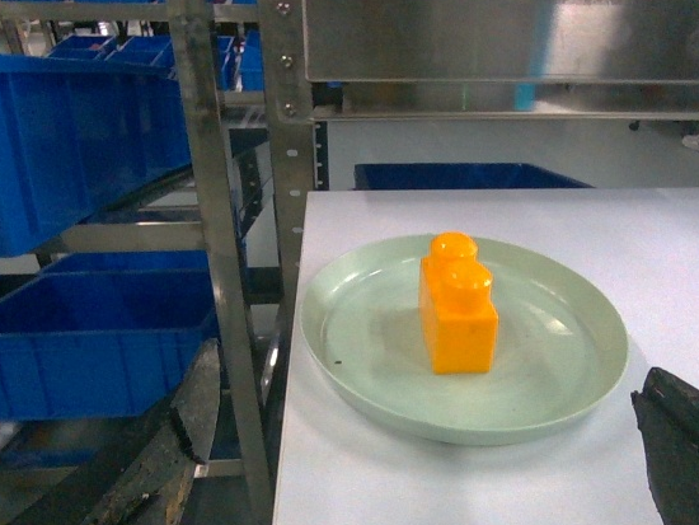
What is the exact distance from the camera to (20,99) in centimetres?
48.0

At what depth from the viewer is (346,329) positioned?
303 mm

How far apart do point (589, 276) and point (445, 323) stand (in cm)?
16.8

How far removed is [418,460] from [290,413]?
0.067m

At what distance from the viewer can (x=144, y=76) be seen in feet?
2.548

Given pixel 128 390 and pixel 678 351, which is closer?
pixel 678 351

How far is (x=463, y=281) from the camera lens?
25.2 centimetres

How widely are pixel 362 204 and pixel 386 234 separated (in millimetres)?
67

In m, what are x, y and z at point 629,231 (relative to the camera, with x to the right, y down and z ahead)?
(0.244, -0.027, 0.431)

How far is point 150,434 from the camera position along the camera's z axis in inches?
3.09

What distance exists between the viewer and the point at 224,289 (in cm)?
66.4

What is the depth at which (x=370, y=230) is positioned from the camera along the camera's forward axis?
43.4 centimetres

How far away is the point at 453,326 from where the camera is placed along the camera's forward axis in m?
0.255

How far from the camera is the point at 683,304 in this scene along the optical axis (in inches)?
13.12

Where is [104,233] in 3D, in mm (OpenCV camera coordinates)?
(-283, -34, 610)

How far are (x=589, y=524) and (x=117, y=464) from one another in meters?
0.203

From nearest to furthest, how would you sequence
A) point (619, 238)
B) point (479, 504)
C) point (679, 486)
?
point (679, 486) < point (479, 504) < point (619, 238)

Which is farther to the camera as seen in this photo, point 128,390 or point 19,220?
point 128,390

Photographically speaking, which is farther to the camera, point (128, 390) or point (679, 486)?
point (128, 390)

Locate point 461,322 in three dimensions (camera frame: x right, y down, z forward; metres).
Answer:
(0.057, 0.030, 0.255)

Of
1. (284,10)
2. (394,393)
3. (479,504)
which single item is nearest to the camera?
(479,504)

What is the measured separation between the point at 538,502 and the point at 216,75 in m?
0.503
